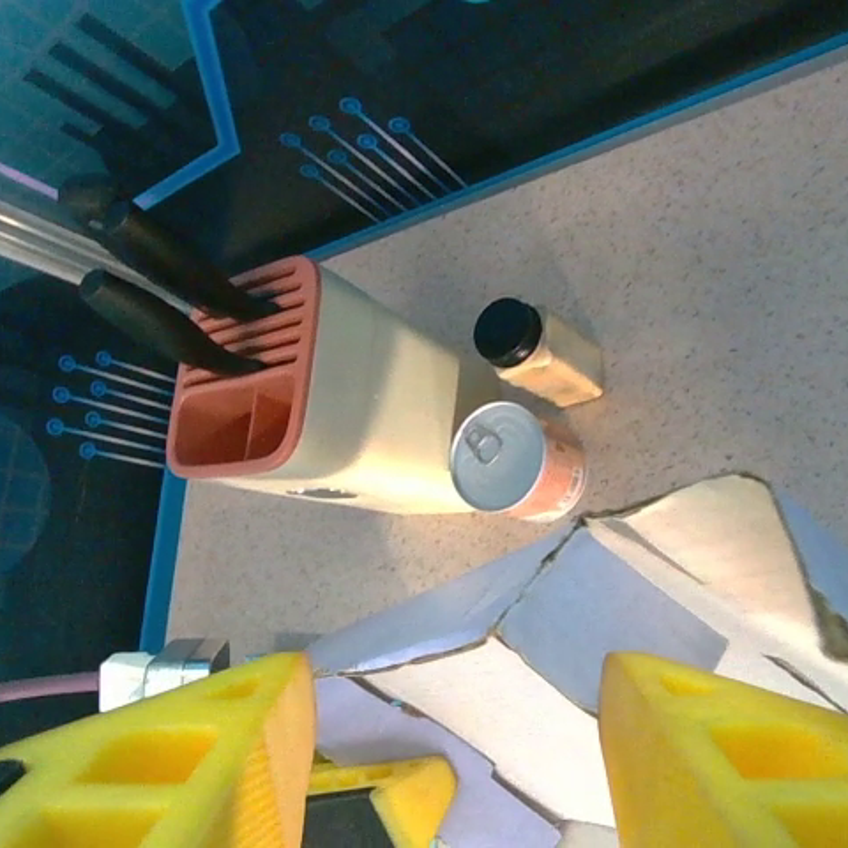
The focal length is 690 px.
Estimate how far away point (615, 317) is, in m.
0.501
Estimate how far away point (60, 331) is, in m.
0.765
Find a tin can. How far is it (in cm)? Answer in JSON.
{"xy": [516, 463], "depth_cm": 45.1}
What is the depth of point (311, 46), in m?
0.493
